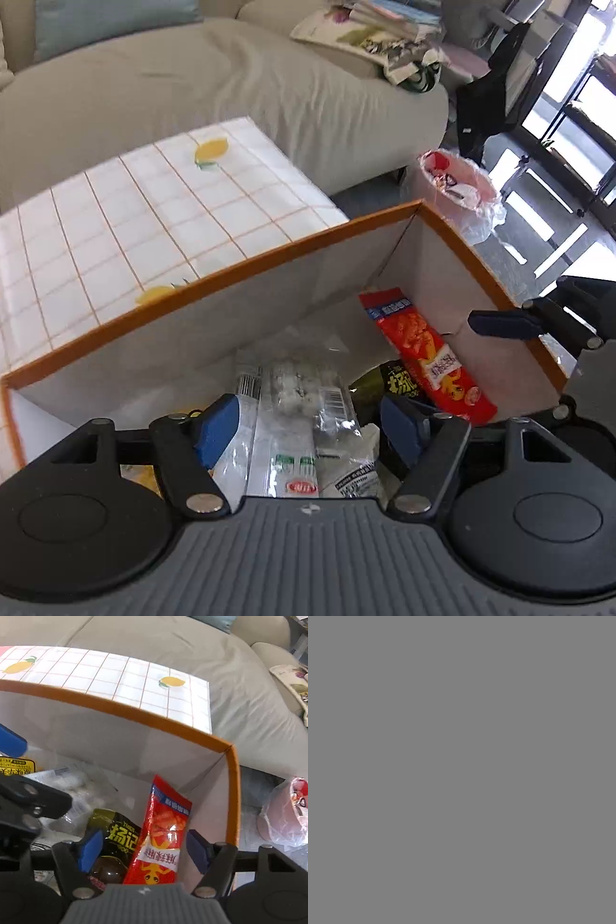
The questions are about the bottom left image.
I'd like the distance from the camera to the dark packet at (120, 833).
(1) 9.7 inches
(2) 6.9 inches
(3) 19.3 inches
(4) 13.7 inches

(2) 6.9 inches

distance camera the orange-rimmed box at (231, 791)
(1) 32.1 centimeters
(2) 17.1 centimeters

(2) 17.1 centimeters

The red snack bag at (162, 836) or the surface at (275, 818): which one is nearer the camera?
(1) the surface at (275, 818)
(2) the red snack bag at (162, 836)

(2) the red snack bag at (162, 836)

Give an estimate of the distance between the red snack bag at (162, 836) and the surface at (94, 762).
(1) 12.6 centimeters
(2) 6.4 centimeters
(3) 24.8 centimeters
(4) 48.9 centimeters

(1) 12.6 centimeters

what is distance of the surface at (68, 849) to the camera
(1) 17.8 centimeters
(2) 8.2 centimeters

(2) 8.2 centimeters

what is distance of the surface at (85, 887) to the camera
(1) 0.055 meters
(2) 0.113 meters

(1) 0.055 meters

